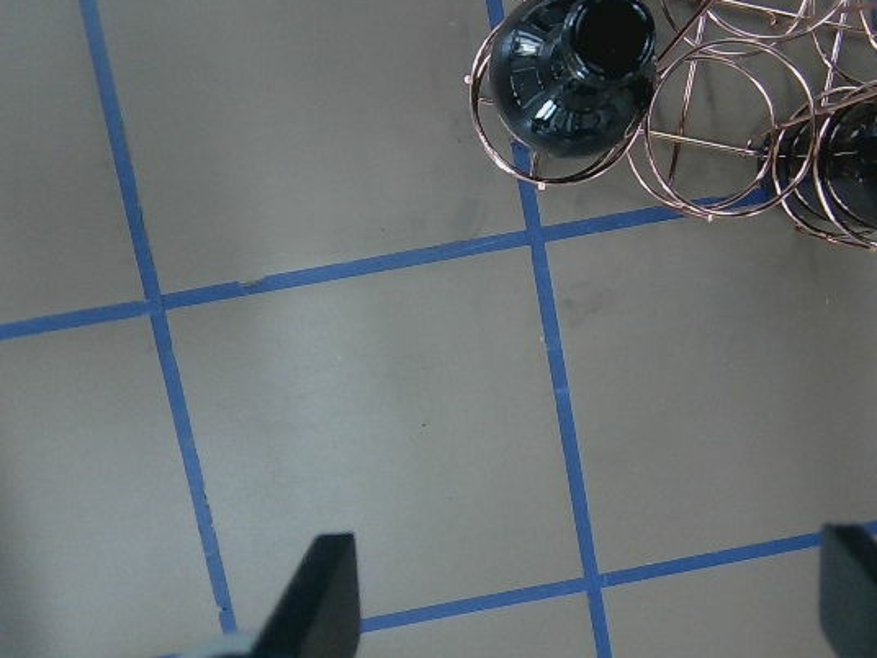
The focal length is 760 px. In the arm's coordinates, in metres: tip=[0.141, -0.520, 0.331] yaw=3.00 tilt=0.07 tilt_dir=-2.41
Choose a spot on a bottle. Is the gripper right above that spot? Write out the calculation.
Bottle: pixel (573, 56)
Spot straight below the gripper: (523, 327)
Gap right in the picture ≈ 0.009 m
Gap up in the picture ≈ 0.116 m
Picture right, in the arm's axes = (cos(yaw), sin(yaw)) = (cos(3.00), sin(3.00)) = (-0.990, 0.141)
Picture up, in the arm's axes = (-sin(yaw), cos(yaw)) = (-0.141, -0.990)
Move = gap right × picture right + gap up × picture up = 0.009 × (-0.990, 0.141) + 0.116 × (-0.141, -0.990) = (-0.025, -0.114) m
New position = tip + move = (0.141, -0.520) + (-0.025, -0.114) = (0.116, -0.634) m
Length of the move = √((-0.025)² + (-0.114)²) = 0.117 m
Lined up (within 0.02 m)? 0.117 ≥ 0.02, so no
